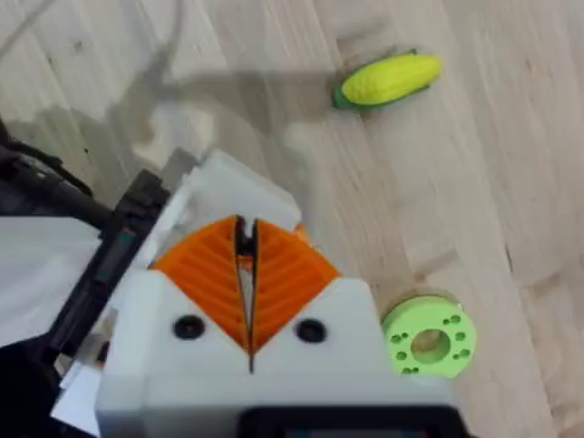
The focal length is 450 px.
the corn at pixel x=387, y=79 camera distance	35.2 cm.
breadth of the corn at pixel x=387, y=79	3.5 cm.
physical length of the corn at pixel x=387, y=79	9.1 cm.
